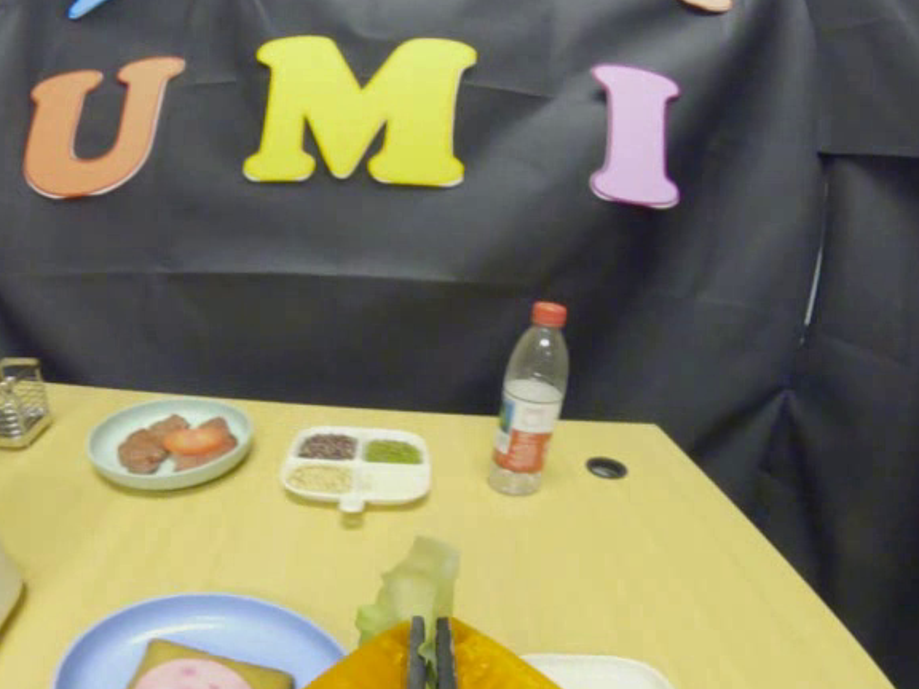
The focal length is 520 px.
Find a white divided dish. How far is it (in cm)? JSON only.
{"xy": [378, 480], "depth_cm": 54.2}
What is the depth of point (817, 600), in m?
0.398
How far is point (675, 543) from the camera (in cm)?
50.5
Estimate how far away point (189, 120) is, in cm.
64.8
